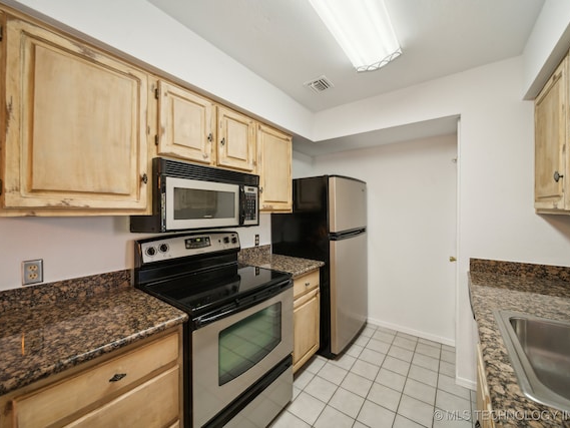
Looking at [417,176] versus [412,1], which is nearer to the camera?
[412,1]

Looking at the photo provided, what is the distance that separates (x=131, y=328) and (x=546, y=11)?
8.17 feet

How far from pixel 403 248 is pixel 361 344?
113 cm

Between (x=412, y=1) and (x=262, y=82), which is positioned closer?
(x=412, y=1)

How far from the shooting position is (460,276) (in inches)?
69.2

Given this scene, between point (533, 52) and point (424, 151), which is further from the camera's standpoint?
point (424, 151)

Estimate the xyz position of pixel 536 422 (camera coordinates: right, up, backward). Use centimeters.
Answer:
(60, -50, -53)

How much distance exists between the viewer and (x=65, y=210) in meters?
1.08

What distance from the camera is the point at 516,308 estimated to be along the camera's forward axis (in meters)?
1.11

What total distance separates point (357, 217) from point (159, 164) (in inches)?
74.3

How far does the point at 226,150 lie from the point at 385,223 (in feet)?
6.40

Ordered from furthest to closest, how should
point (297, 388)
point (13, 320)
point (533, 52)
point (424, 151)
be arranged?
point (424, 151), point (297, 388), point (533, 52), point (13, 320)

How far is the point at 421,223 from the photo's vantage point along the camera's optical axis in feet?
8.09

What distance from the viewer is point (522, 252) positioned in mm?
1544

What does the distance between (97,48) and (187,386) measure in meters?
1.68

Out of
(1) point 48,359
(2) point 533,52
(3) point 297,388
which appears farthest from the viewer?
(3) point 297,388

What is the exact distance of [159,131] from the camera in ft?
4.46

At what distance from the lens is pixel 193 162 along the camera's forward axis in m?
1.55

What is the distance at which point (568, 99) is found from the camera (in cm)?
105

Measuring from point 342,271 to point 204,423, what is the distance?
1.48m

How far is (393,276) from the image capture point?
104 inches

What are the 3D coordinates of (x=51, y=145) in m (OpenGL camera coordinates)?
(-0.99, 0.29, -1.04)

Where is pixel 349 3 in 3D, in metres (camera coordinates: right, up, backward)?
(0.33, 1.08, -1.18)
